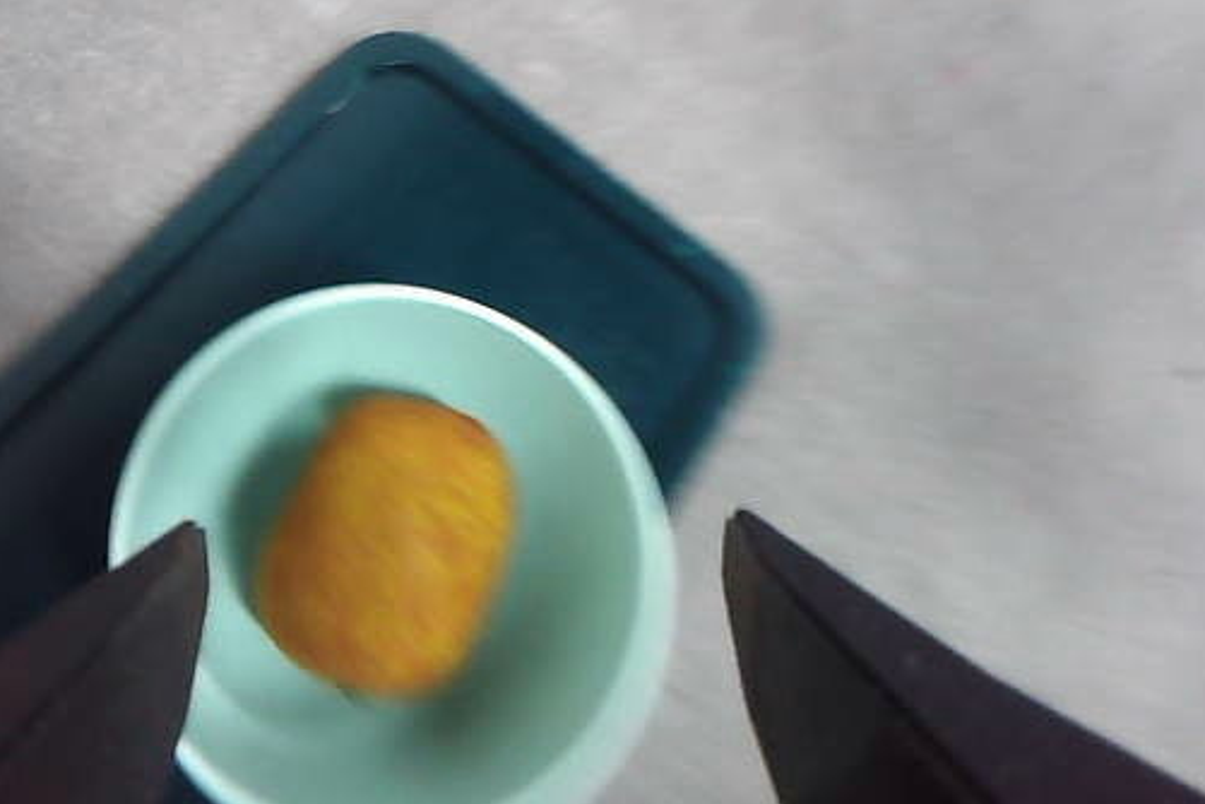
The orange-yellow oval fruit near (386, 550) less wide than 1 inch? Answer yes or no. No
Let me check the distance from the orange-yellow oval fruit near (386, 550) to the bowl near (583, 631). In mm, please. 53
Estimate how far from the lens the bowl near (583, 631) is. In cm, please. 26.6
